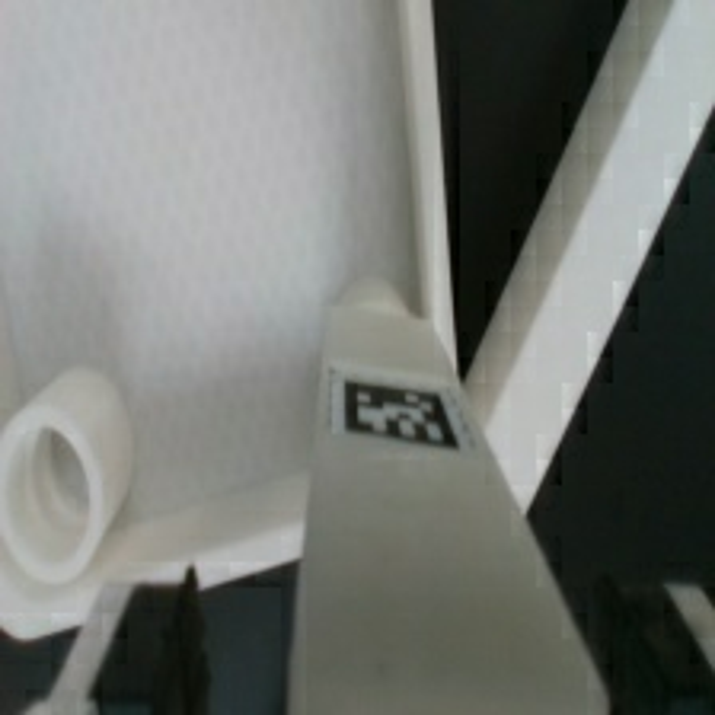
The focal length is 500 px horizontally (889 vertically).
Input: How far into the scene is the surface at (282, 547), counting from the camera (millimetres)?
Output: 169 mm
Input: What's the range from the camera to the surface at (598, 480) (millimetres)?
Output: 194 mm
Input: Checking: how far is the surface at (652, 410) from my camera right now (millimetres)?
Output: 191 mm
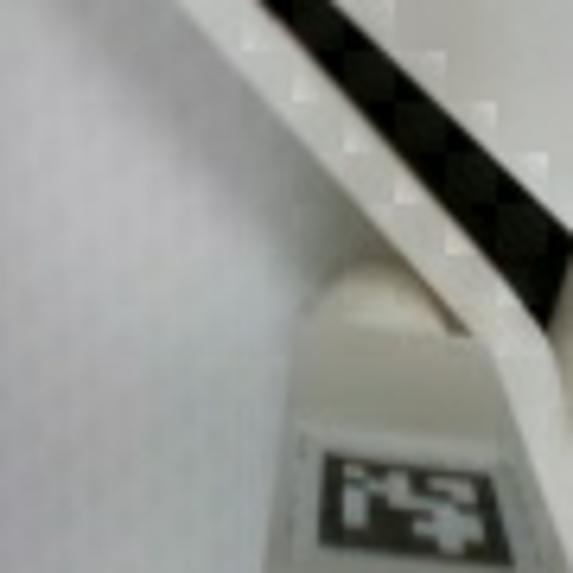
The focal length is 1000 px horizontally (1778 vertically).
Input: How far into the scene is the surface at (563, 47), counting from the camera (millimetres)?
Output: 165 mm
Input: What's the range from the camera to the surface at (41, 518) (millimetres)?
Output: 199 mm
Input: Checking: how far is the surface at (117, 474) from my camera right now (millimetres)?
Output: 198 mm
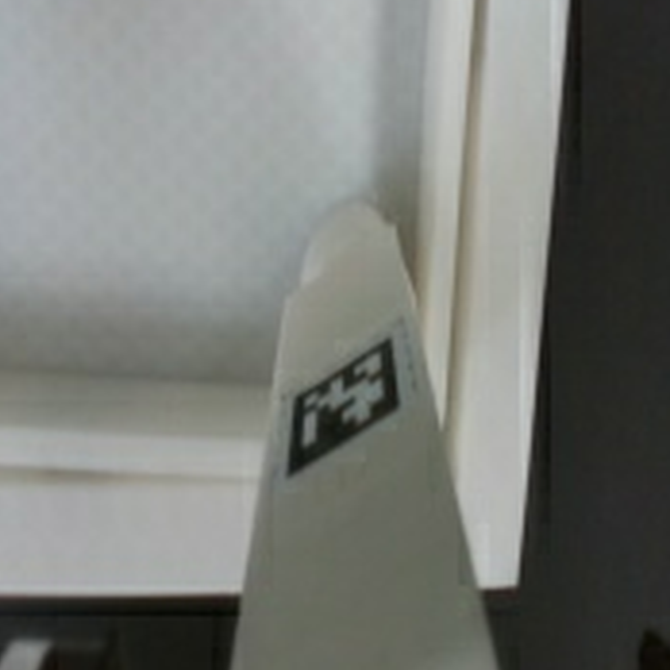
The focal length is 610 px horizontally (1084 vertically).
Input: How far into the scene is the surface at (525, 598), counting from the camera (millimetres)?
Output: 227 mm
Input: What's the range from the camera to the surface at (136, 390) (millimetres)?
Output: 190 mm
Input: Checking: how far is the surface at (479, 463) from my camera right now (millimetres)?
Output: 185 mm
